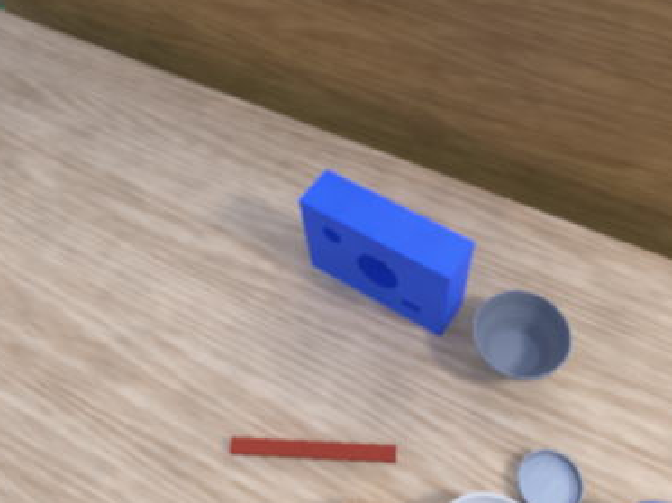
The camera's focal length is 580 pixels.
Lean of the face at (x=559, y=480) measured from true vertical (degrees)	90
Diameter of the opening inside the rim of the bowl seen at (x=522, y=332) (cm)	9.7
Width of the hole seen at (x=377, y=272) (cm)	5.3
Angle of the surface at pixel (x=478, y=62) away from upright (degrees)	0
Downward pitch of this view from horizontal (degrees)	56
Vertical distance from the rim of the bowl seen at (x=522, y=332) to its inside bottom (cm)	4.8
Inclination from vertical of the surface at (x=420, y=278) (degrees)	0
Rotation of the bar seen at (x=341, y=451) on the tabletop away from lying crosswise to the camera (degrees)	6
